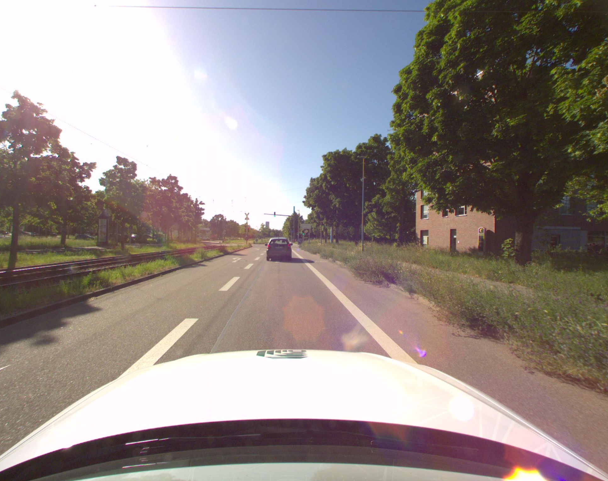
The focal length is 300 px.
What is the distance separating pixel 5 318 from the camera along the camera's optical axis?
4.96 metres

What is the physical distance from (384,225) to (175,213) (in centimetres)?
3410

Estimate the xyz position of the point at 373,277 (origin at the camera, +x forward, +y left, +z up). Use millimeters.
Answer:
(10098, -2186, -1182)

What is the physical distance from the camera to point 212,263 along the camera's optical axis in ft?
57.1

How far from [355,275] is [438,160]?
5.77 meters

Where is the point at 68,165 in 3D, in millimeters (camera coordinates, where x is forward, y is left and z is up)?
(16922, 14139, 4423)

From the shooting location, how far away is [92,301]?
6.85 m

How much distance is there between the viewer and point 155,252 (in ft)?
95.9

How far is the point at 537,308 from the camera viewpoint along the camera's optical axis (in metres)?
5.01

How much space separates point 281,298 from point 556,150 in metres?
8.08

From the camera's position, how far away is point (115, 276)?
9.47 metres

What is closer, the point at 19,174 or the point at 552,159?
the point at 552,159

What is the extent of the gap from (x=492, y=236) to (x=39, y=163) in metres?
40.1

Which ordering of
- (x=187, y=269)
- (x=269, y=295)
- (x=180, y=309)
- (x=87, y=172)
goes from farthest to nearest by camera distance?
(x=87, y=172) > (x=187, y=269) > (x=269, y=295) > (x=180, y=309)

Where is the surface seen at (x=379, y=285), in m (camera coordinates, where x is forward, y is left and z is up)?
(9.60, -2.24, -1.36)

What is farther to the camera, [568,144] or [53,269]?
[53,269]

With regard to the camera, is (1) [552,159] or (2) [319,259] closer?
(1) [552,159]

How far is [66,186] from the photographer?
17387 mm

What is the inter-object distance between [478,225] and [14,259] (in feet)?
137

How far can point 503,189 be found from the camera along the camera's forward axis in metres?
13.2

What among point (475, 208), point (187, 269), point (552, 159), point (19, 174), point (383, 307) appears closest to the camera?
point (383, 307)

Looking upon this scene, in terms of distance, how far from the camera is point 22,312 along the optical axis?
5.42 meters

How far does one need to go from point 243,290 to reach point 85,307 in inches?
150
